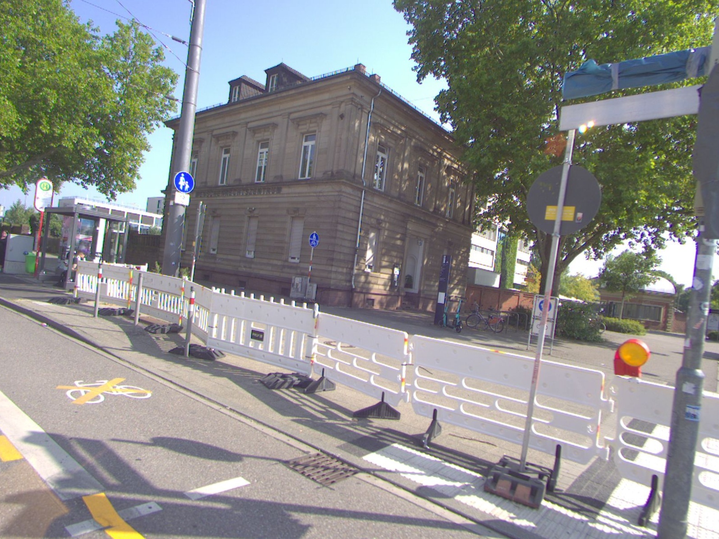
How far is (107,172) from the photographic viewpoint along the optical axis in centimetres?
3336

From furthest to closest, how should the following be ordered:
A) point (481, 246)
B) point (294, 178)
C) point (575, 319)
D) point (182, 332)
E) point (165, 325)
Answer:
point (481, 246) > point (575, 319) > point (294, 178) > point (165, 325) > point (182, 332)

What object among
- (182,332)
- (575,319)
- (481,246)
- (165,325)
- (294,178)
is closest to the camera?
(182,332)

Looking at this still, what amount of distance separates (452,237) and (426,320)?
9473 mm

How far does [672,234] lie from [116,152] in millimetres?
35754

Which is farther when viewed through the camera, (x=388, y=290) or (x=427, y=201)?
(x=427, y=201)

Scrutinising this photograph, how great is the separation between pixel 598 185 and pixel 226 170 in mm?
24612

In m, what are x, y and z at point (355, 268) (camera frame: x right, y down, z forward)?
(-0.20, -0.05, 20.27)

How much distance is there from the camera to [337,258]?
19.4m

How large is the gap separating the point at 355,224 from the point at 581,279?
4990 centimetres

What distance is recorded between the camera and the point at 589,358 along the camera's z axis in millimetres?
14125

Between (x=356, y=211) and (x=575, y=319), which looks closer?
(x=356, y=211)

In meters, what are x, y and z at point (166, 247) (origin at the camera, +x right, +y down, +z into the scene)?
(-12.57, -1.38, 28.75)

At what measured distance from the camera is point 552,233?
12.7 feet

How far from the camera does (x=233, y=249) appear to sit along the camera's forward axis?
78.9 ft

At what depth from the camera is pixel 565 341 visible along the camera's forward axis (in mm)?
19071

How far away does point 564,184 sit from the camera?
3.87 meters

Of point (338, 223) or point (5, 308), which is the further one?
point (338, 223)

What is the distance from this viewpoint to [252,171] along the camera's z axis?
23.8 m

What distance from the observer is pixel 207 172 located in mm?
26604

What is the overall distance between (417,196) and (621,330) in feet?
64.7

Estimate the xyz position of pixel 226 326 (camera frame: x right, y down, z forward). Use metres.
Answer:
(-2.10, 0.87, 6.99)

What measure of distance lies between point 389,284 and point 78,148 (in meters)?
20.2
